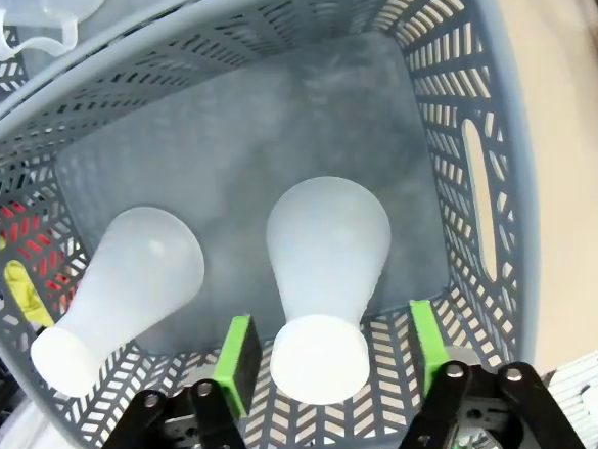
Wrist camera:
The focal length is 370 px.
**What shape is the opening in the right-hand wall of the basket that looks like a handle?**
It is a long, narrow slot with rounded ends.

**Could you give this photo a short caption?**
Gripper reaching into a grey laundry-style basket

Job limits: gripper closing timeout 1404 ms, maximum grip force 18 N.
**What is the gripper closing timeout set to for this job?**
The gripper closing timeout is set to 1404 ms.

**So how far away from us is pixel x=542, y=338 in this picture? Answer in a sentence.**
I'd say 0.287 m.

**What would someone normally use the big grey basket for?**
It is normally used for holding and carrying things such as laundry or household items.

